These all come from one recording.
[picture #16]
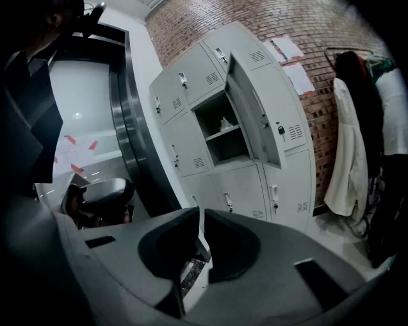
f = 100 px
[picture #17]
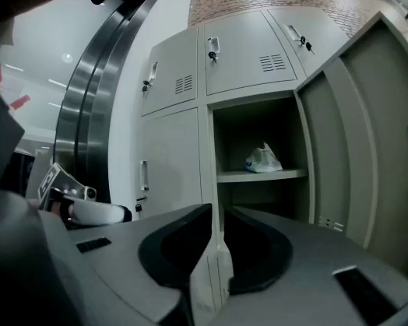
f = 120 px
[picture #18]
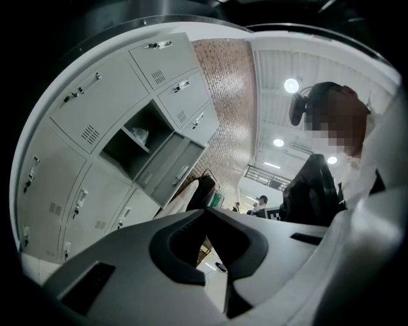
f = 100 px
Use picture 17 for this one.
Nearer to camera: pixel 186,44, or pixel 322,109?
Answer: Pixel 322,109.
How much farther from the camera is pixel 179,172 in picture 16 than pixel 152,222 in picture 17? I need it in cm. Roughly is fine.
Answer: 71 cm.
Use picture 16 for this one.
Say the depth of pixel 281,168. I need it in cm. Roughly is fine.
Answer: 26 cm.
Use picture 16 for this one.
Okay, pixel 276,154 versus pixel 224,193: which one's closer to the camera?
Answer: Pixel 276,154.
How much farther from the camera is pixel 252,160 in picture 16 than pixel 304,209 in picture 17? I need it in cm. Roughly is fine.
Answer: 24 cm.
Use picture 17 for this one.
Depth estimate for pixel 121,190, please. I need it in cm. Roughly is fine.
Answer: 43 cm.
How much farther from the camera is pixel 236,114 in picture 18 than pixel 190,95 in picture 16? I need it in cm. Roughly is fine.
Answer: 163 cm.
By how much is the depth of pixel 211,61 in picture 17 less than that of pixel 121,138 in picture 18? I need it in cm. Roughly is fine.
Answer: 34 cm.
